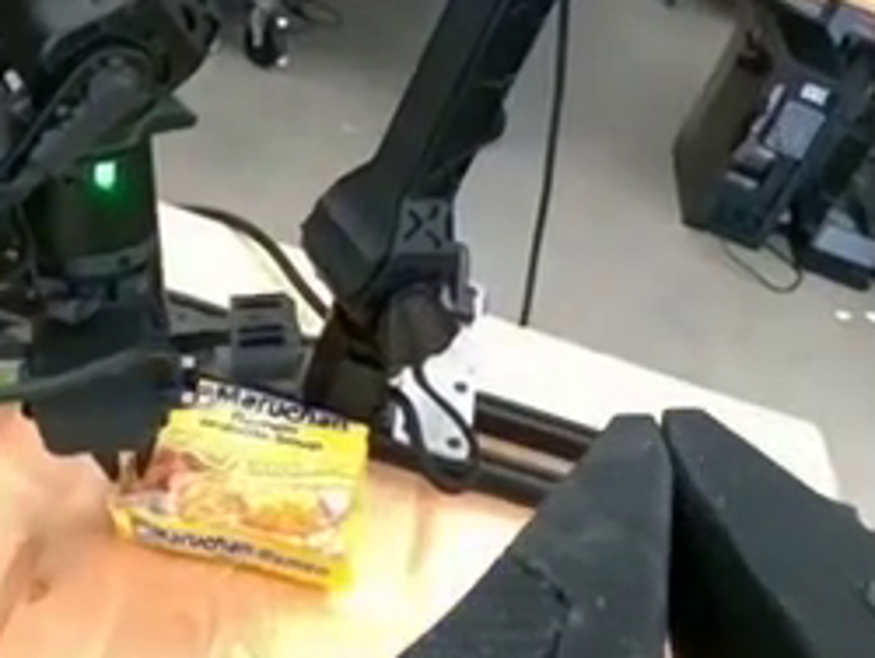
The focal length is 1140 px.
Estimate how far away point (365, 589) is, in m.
0.628
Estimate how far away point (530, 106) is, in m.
3.254
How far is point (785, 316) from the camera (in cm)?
288.7
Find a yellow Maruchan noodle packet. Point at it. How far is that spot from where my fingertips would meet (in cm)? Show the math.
Where the fingertips would meet: pixel (652, 454), depth ≈ 10.9 cm
Yellow Maruchan noodle packet: pixel (243, 495), depth ≈ 60.6 cm
Forward = object depth - fingertip depth = 60.6 - 10.9 = 49.7 cm
Right of the fingertips ≈ -17.1 cm
Down from the fingertips ≈ 10.7 cm
Distance = √(forward² + right² + down²) = √(49.7² + (-17.1)² + 10.7²) = 53.6 cm
